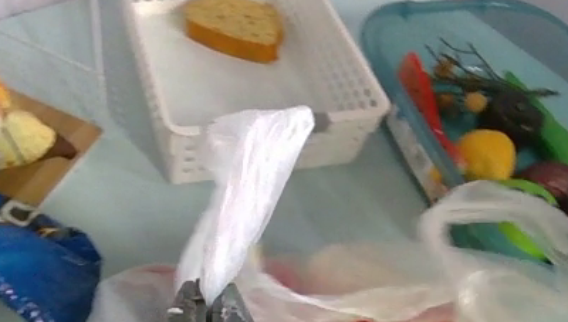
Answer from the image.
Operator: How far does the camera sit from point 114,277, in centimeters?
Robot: Point 114,277 sits about 45.7 centimeters away.
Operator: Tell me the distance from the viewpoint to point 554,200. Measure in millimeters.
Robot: 539 millimeters or so.
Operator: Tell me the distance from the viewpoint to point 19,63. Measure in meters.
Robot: Somewhere near 0.642 meters.
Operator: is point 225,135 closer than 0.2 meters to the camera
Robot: yes
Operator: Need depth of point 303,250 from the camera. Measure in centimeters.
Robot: Somewhere near 54.9 centimeters.
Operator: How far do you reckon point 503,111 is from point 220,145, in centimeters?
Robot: I'd say 56.5 centimeters.
